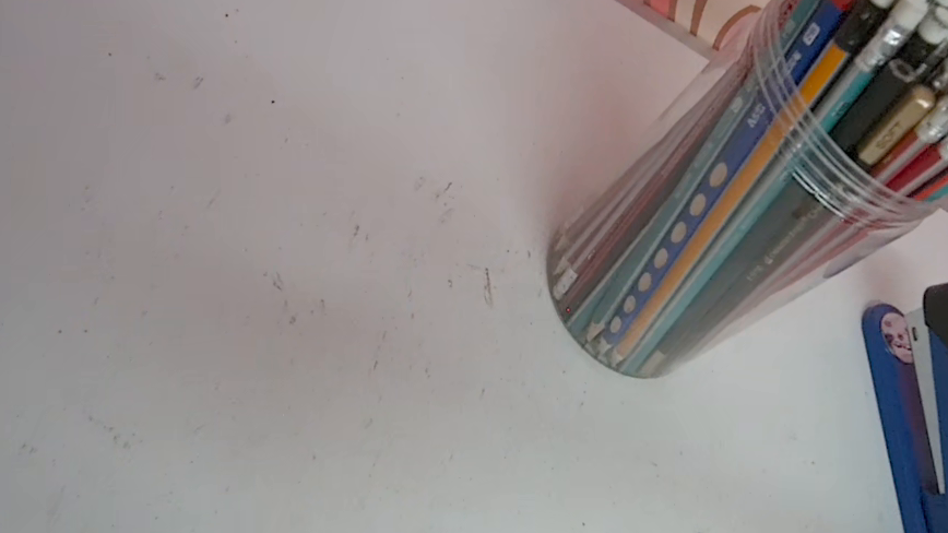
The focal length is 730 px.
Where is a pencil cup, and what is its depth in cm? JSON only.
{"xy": [743, 212], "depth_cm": 24.0}
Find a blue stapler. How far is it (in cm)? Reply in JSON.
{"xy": [939, 380], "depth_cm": 37.2}
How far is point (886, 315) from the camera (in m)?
0.413
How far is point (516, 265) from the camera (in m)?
0.322
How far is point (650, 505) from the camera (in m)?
0.305
